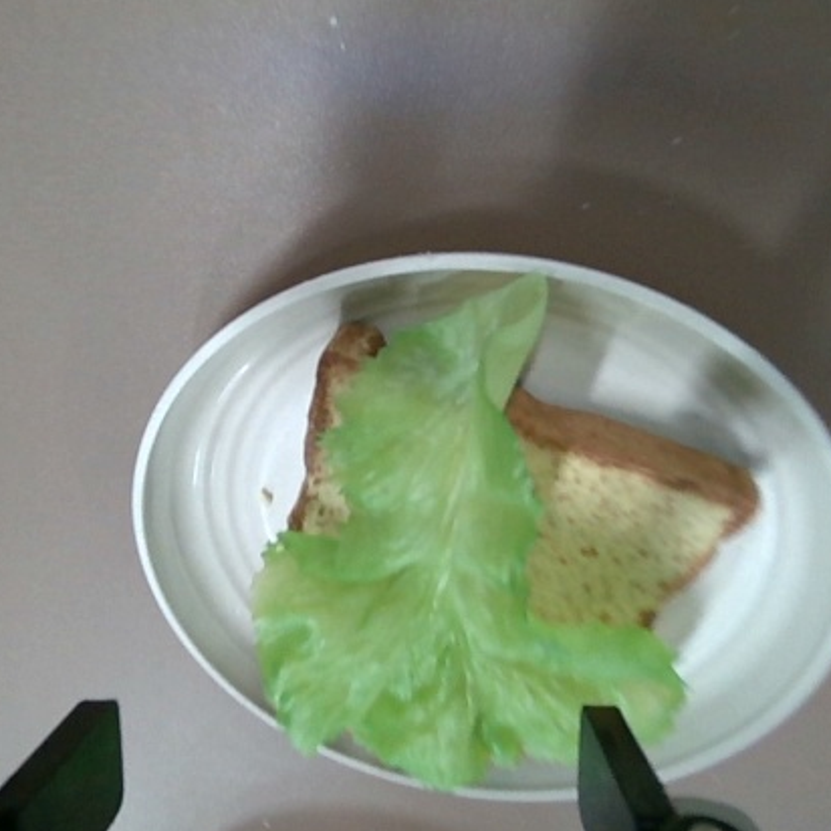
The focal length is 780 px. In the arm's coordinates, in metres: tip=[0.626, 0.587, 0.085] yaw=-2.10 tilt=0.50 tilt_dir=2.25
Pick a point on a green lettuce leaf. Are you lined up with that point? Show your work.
Green lettuce leaf: pixel (398, 636)
Where the gripper would land: (405, 553)
Gap right in the picture ≈ -0.001 m
Gap up in the picture ≈ -0.027 m
Picture right, in the arm's axes = (cos(yaw), sin(yaw)) = (cos(-2.10), sin(-2.10)) = (-0.505, -0.863)
Picture up, in the arm's axes = (-sin(yaw), cos(yaw)) = (0.863, -0.505)
Move = gap right × picture right + gap up × picture up = -0.001 × (-0.505, -0.863) + (-0.027) × (0.863, -0.505) = (-0.023, 0.014) m
New position = tip + move = (0.626, 0.587) + (-0.023, 0.014) = (0.603, 0.601) m
Length of the move = √((-0.023)² + 0.014²) = 0.027 m
Lined up (within 0.02 m)? 0.027 ≥ 0.02, so no
